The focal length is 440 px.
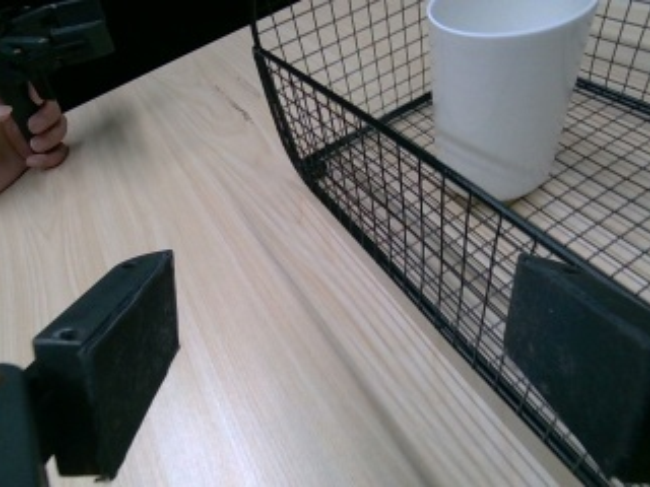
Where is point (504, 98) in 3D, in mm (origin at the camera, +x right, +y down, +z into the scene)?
(82, -66, 206)

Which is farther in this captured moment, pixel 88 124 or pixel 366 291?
pixel 88 124

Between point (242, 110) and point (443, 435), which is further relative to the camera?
point (242, 110)

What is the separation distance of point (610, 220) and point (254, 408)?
21.6cm

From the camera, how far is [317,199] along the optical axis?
0.309 meters

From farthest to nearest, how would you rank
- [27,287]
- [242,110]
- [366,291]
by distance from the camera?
[242,110], [27,287], [366,291]

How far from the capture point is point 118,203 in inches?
13.90

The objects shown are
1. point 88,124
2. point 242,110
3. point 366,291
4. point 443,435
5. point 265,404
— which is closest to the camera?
point 443,435

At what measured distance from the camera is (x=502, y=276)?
0.242m

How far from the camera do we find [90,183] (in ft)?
1.250

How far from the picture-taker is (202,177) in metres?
0.353

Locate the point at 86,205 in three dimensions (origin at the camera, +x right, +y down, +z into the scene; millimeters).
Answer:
(-202, -32, 361)

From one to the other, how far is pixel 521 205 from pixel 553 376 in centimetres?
20.6

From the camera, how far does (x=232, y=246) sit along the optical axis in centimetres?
29.5

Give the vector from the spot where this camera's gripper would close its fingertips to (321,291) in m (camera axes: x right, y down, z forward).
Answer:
(-0.004, 0.021, 0.145)

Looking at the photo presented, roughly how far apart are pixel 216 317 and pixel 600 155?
0.841 ft

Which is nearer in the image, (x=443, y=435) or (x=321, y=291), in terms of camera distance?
(x=443, y=435)

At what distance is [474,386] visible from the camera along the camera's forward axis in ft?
0.679

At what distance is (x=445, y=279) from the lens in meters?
0.246

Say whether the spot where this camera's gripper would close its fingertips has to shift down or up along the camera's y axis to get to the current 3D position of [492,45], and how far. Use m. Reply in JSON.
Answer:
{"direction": "up", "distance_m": 0.090}

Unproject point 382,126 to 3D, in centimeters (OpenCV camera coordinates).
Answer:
(2.3, -4.6, 17.7)

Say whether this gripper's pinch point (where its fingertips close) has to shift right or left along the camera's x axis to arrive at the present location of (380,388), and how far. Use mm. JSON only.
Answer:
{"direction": "right", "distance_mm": 25}

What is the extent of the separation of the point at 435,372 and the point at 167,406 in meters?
0.138

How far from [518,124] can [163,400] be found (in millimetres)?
228

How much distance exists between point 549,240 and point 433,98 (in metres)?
0.146

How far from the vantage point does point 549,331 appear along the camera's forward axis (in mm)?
81

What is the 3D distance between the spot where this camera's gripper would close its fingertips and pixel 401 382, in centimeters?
12.3
